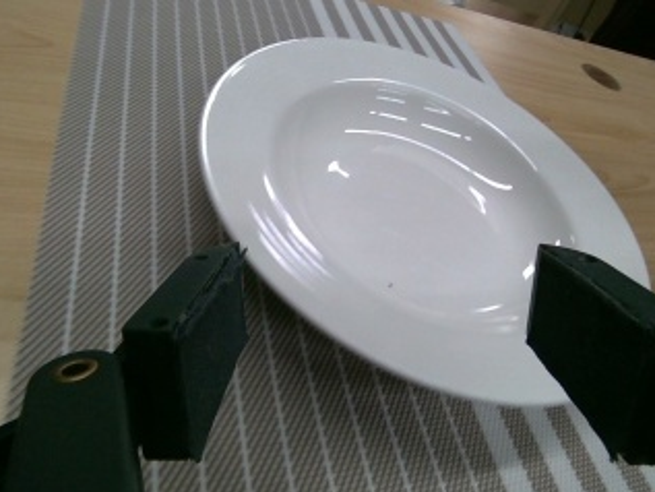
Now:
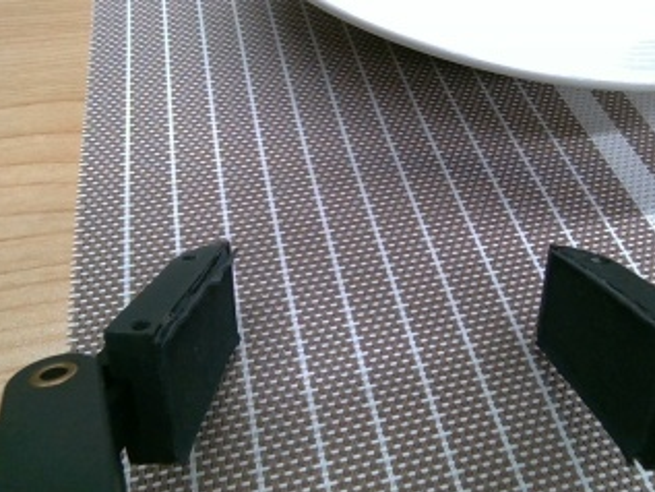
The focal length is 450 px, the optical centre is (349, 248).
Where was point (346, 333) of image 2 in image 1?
out of view
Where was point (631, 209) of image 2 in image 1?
[490, 464]
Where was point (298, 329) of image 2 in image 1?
out of view
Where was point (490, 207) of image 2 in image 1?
[387, 457]
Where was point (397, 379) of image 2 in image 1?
out of view
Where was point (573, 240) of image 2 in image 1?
out of view
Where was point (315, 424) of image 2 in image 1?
out of view
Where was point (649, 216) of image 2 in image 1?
[502, 471]
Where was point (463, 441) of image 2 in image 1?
out of view
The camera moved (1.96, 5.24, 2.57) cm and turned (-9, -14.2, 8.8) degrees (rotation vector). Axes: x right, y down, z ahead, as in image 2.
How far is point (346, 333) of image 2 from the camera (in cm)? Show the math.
Match in image 1: out of view, so can't triangulate
Depth ≈ 10.5 cm
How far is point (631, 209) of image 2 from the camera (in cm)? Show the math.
Match in image 1: (490, 464)
Lens distortion: small
Corrected for the turn = (490, 464) rotated by (9, 14.2, -8.8) degrees = (642, 369)
Disparity in y = 369 − 209 = 160 px
Pixels from centre = 369 − 248 = 121 px
Depth = (focal length × move down − pixels from centre × move ahead) ÷ disparity = (450 × 5.24 − 121 × 2.57) ÷ 160 = (2358 − 310.97) ÷ 160 = 2047.03 ÷ 160 = 12.8 cm
